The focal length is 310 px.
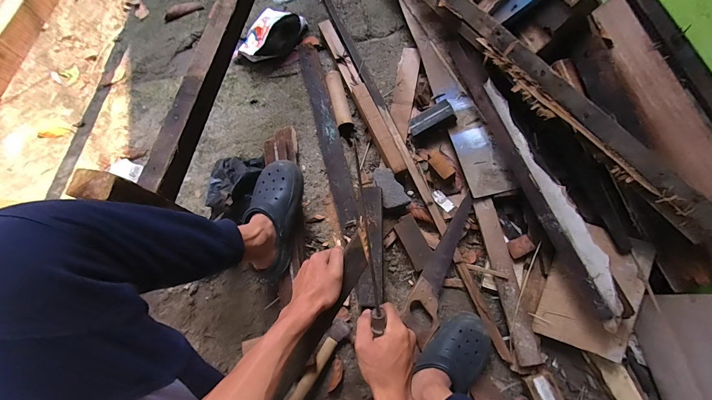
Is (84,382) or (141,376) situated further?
(141,376)

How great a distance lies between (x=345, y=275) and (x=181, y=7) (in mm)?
1130

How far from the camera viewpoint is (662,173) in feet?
1.897

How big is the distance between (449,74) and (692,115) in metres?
0.514

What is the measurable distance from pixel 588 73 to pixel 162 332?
3.083ft

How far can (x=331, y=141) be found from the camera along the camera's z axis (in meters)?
0.862

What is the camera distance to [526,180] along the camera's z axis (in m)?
0.713

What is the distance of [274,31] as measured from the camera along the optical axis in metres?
0.999

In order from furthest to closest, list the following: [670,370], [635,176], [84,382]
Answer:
[670,370]
[635,176]
[84,382]

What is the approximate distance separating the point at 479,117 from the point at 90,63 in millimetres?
1249

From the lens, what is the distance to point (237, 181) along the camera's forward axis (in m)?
0.754

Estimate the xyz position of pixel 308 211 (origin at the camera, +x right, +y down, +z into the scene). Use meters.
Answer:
(-0.130, 0.031, 0.861)

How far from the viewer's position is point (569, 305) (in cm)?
69.0

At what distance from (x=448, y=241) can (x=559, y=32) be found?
1.877ft

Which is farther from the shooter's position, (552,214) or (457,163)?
(457,163)

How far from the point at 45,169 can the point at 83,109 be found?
21.6cm

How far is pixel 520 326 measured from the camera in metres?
0.705

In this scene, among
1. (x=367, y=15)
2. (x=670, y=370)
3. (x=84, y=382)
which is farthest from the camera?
(x=367, y=15)

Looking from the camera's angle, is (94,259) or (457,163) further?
(457,163)

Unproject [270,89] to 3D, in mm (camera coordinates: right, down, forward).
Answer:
(-263, -343, 971)

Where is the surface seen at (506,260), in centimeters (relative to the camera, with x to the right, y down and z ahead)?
(34.9, 14.1, 72.7)

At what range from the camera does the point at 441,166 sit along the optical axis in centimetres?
79.3

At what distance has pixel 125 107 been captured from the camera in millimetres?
991
